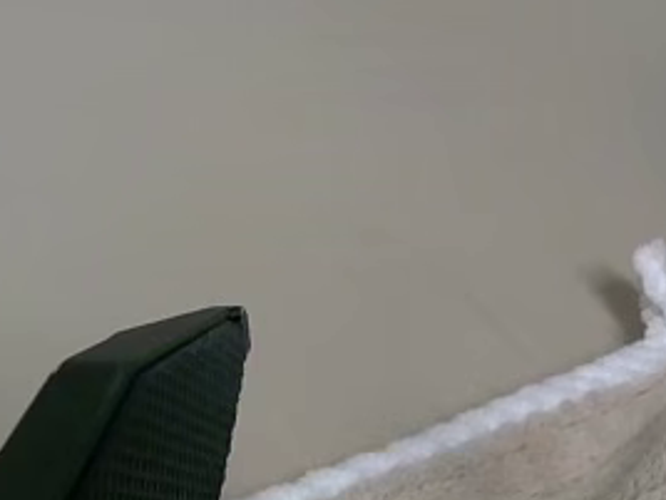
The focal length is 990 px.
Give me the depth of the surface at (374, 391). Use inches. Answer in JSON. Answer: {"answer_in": 8.4}
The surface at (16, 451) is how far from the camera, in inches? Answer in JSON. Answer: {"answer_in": 2.8}
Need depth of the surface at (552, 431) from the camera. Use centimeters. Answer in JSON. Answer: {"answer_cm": 21.1}
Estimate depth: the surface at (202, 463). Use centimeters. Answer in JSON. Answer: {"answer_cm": 9.2}
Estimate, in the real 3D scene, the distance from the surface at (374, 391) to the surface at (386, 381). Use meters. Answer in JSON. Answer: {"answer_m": 0.005}
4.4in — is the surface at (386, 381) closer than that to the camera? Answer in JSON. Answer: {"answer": false}
